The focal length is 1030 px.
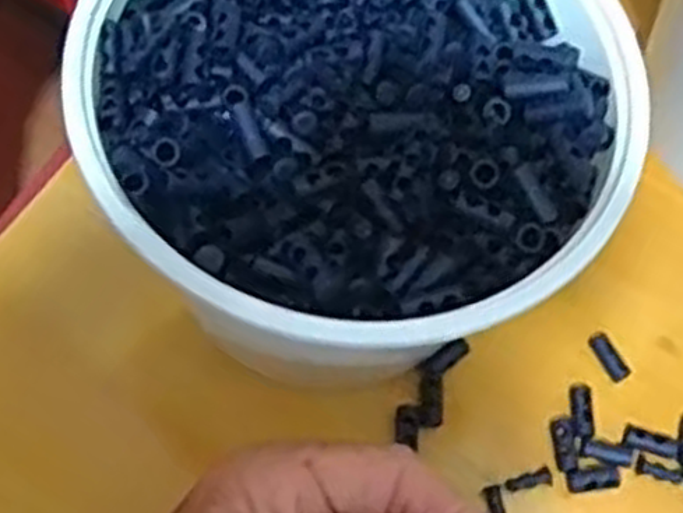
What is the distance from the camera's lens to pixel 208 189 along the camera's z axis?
0.291m

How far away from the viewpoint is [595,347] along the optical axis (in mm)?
394

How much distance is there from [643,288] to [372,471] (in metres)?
0.167

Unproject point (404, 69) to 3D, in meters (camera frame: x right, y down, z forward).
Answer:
(0.019, -0.058, 0.318)

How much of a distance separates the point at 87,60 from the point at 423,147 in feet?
0.334

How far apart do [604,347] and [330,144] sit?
0.504 feet

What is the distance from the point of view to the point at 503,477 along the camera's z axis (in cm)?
37.0

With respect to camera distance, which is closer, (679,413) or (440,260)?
(440,260)

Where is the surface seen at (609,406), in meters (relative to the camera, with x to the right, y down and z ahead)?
(0.099, 0.055, 0.385)

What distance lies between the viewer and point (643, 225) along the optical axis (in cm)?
41.8

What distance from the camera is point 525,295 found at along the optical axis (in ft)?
0.927

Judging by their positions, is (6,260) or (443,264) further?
(6,260)

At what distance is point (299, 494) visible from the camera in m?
0.281

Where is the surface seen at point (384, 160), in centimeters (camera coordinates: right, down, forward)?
(1.3, -2.8, 30.0)

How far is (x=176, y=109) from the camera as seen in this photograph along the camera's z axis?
305 mm

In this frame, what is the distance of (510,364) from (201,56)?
6.57 inches

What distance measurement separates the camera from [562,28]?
1.107 feet

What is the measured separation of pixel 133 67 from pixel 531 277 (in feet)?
0.433

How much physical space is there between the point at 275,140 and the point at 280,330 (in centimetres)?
6.3

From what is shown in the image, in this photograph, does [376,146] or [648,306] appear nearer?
[376,146]

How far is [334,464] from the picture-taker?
0.945ft
